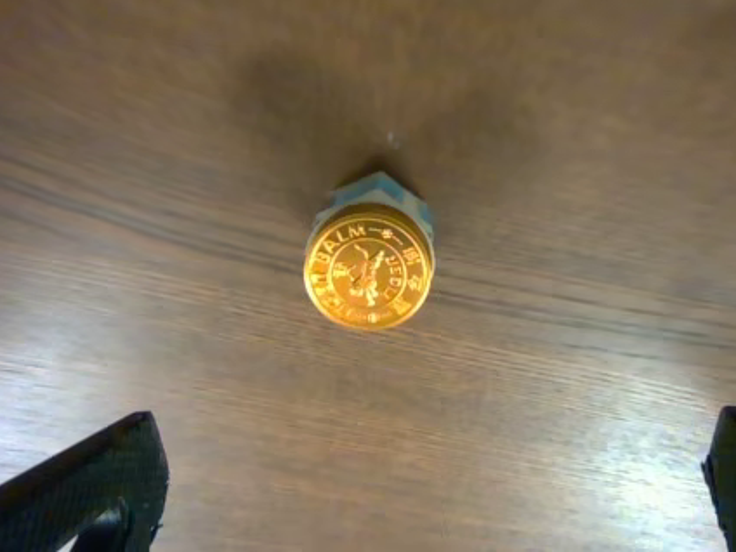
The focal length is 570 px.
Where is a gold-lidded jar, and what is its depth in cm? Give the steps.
Location: (368, 247)
Endpoints: (311, 238), (434, 265)
Apparent size = √((434 - 311)² + (265 - 238)²) = 126 px
Physical size ≈ 3.9 cm
Distance from the camera = focal length × physical size / apparent size = 570 × 3.9 / 126 = 17.6 cm
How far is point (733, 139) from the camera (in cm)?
22.0
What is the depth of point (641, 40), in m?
0.206
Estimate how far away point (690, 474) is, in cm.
27.1
